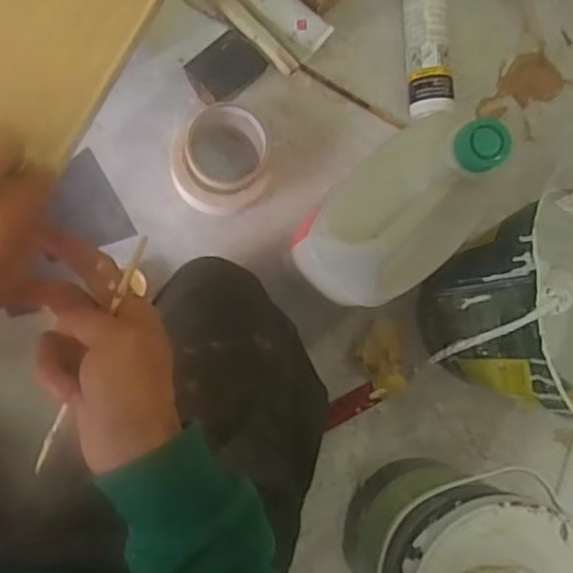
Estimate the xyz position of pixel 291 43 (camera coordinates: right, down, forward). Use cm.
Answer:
(0.5, -27.1, 75.5)

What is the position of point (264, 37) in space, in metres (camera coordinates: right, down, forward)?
(-0.024, -0.278, 0.751)

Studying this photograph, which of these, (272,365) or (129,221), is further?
(129,221)

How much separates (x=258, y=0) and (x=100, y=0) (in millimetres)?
401

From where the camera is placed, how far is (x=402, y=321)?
30.13 inches

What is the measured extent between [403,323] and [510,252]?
0.582 feet

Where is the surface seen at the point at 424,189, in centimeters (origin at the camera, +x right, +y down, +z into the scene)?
(11.0, -7.8, 55.4)

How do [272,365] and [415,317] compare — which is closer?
[272,365]

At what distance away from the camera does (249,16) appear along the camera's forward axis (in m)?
0.75

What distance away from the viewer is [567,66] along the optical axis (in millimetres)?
821

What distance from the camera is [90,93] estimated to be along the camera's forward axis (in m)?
0.38

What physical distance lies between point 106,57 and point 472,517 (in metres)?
0.43

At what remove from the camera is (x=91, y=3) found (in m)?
0.39

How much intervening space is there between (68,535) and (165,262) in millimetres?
324

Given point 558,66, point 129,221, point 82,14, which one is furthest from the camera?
point 558,66

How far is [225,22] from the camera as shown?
753mm

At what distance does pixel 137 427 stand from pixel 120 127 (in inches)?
18.48

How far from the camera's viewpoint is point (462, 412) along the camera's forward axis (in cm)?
77.6

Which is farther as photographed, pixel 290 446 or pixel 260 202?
pixel 260 202

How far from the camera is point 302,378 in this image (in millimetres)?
598

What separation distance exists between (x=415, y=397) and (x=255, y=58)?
16.35 inches

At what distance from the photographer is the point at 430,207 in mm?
550

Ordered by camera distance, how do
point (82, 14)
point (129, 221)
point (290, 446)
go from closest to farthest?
1. point (82, 14)
2. point (290, 446)
3. point (129, 221)
